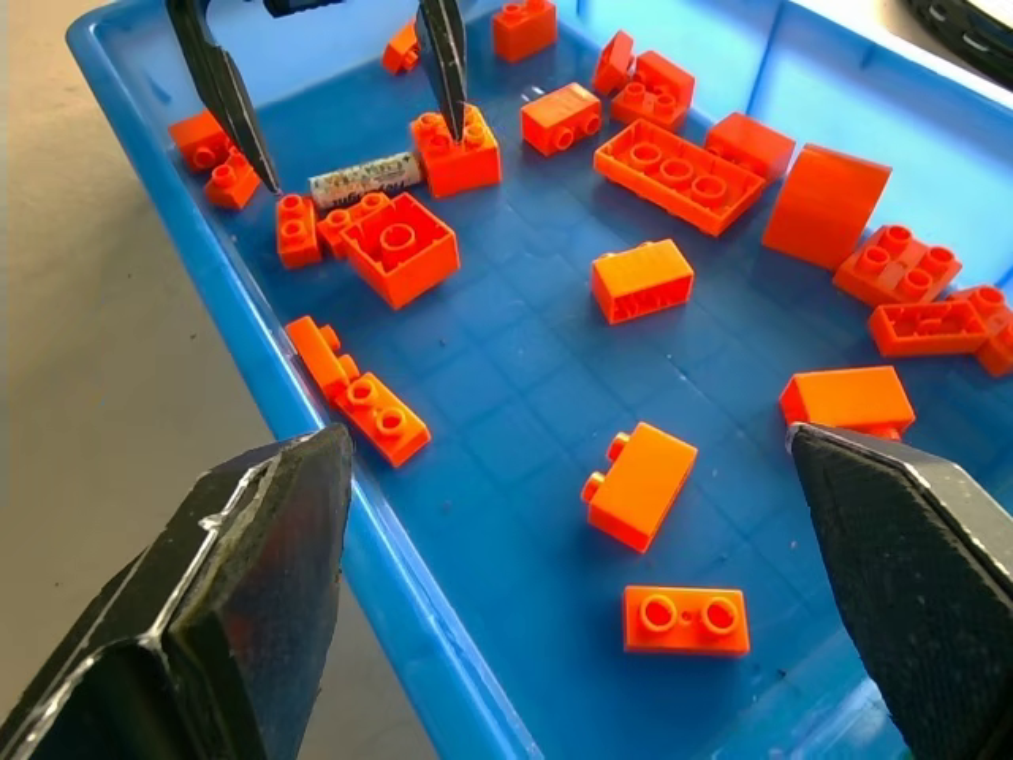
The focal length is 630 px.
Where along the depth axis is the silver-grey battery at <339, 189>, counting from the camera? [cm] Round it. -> 25 cm
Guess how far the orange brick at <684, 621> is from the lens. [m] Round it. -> 0.16 m
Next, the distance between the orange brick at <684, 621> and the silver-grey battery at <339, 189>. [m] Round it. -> 0.20 m
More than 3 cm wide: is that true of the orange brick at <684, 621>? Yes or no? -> No
